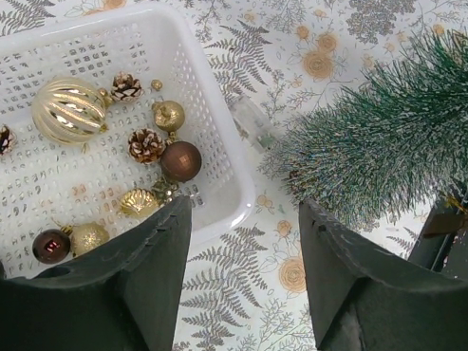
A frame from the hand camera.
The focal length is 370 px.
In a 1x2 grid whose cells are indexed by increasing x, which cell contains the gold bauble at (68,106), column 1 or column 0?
Column 0.

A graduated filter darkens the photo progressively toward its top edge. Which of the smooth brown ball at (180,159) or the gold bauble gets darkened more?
The gold bauble.

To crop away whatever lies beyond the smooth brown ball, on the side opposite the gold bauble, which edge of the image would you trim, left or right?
Right.

